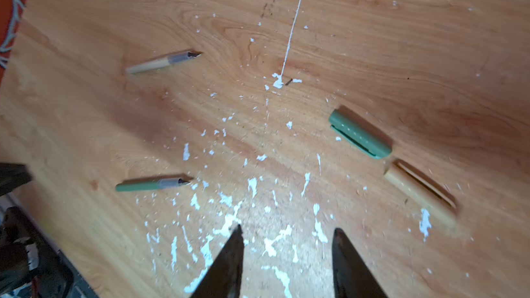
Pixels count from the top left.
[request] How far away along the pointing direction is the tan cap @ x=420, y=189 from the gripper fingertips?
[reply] 0.070 meters
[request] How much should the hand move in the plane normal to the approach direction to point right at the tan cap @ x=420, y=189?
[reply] Right: 0.105 meters, then down: 0.037 meters
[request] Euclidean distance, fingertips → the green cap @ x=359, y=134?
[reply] 0.119 meters
